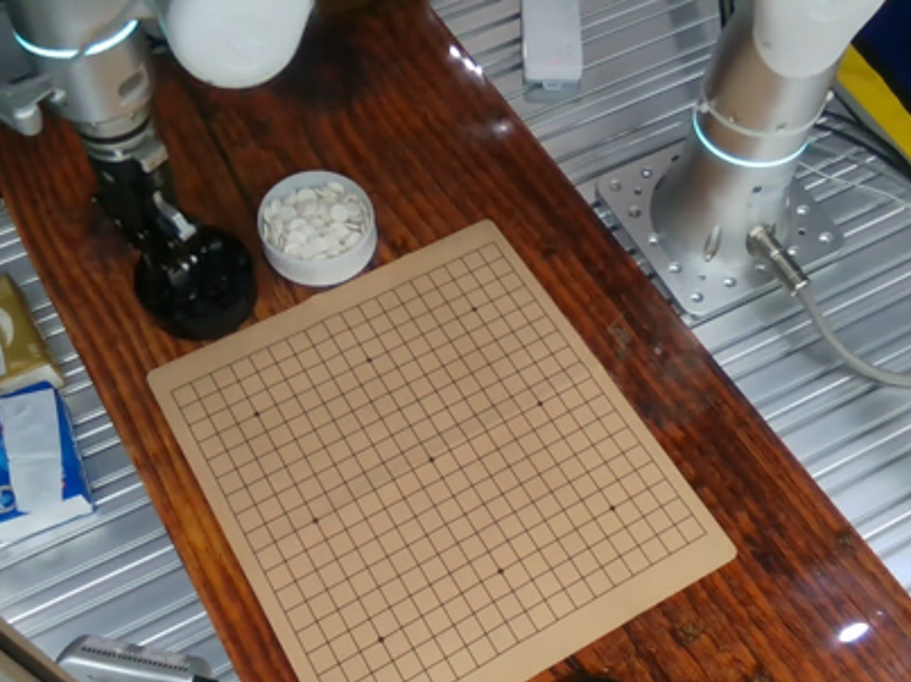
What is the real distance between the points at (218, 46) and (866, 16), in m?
0.557
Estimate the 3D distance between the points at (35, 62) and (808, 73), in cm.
67.7
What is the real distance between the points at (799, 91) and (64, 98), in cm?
65.9
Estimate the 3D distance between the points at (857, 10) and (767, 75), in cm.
9.8
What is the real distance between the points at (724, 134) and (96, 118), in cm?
60.0
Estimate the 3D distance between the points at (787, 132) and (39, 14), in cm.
68.4
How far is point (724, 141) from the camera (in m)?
1.065
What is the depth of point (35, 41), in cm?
82.2
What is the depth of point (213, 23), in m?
0.735
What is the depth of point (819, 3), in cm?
88.7
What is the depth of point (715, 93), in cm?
103.8
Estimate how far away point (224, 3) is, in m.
0.728
